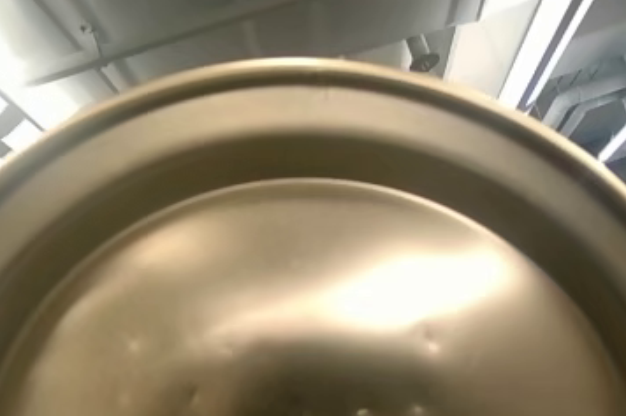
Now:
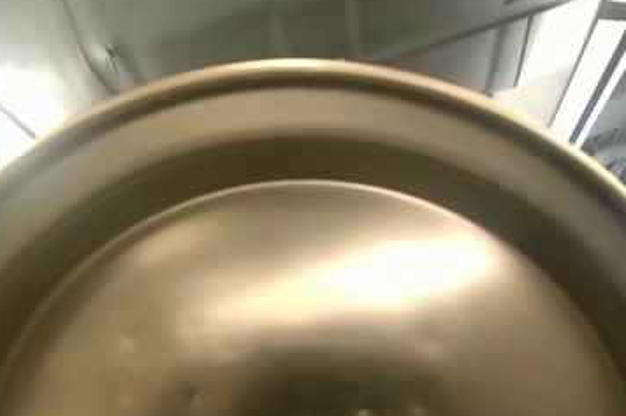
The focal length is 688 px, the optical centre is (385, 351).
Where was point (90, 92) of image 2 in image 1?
[19, 7]
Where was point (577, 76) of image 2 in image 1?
[541, 10]
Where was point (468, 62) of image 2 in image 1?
out of view
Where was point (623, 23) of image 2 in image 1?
out of view
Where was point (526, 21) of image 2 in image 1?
out of view
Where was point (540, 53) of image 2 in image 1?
out of view
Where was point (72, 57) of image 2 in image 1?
out of view
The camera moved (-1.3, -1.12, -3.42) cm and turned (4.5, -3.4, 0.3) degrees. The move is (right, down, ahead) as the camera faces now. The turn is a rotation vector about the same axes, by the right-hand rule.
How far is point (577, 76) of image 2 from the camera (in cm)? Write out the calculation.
In image 1: (541, 10)
Lens distortion: small
With the camera's turn undone = (541, 10) rotated by (-4.5, 3.4, -0.3) degrees = (577, 70)
Parallax in y = 70 − 76 = -6 px, too small to triangulate
Estimated depth ≈ 261.7 cm
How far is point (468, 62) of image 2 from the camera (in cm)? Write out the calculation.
In image 1: out of view, so can't triangulate
Estimated depth ≈ 253.5 cm
